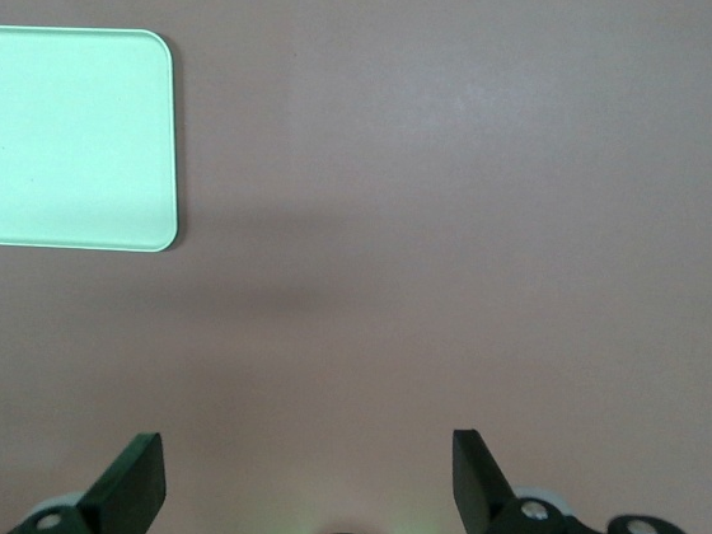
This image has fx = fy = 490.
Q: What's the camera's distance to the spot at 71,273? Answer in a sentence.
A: The estimated depth of the spot at 71,273 from the camera is 0.64 metres.
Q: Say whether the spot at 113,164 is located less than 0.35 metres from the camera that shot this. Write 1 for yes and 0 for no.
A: 0
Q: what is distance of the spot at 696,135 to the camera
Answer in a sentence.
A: The picture puts the spot at 696,135 at a depth of 0.58 metres.
